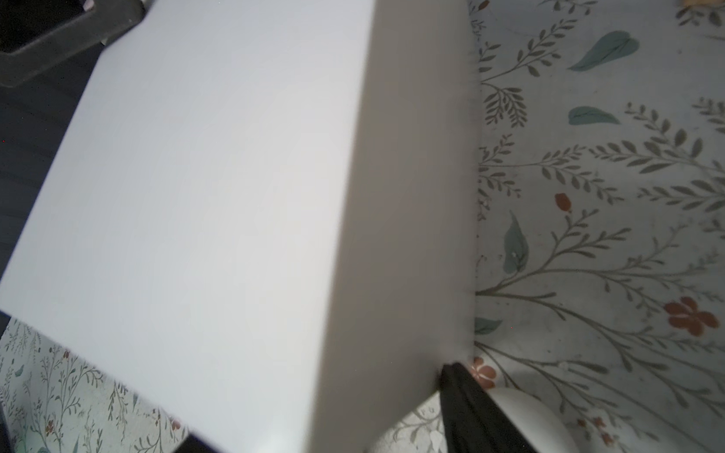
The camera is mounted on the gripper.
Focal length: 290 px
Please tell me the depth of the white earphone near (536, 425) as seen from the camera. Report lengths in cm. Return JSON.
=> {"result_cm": 13.1}
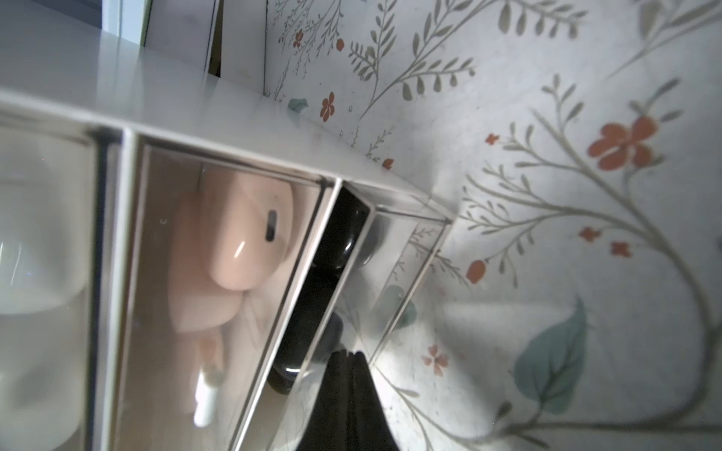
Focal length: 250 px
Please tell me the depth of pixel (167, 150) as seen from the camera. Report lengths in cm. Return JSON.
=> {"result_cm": 4.8}
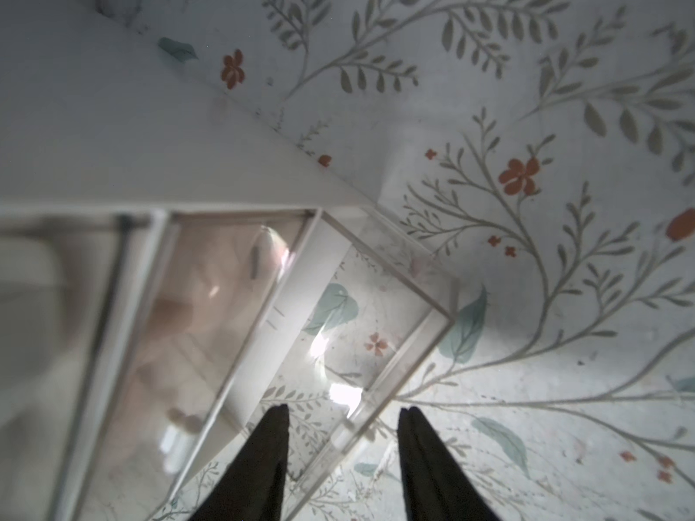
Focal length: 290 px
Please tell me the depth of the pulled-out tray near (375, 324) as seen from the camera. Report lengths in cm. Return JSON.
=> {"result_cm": 13.8}
